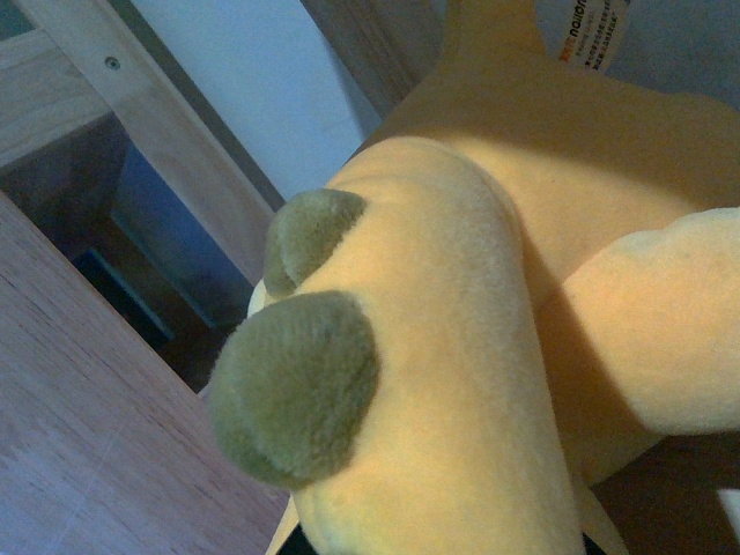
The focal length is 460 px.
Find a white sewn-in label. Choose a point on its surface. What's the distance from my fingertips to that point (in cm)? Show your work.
Where the fingertips would meet: at (406, 386), depth ≈ 10.0 cm
White sewn-in label: at (592, 26), depth ≈ 16.3 cm
Forward = object depth - fingertip depth = 16.3 - 10.0 = 6.3 cm
Right of the fingertips ≈ 7.2 cm
Down from the fingertips ≈ -11.4 cm
Straight-line distance = sqrt(forward^2 + right^2 + down^2) = sqrt(6.3^2 + 7.2^2 + (-11.4)^2) = 14.9 cm
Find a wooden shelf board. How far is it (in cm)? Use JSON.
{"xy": [81, 417], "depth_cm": 14.3}
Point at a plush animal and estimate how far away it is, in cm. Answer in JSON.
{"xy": [464, 380], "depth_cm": 5.9}
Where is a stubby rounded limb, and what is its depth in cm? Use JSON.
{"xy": [658, 334], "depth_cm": 9.5}
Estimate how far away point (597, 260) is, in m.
0.105
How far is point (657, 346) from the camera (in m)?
0.095
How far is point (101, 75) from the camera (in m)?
0.409
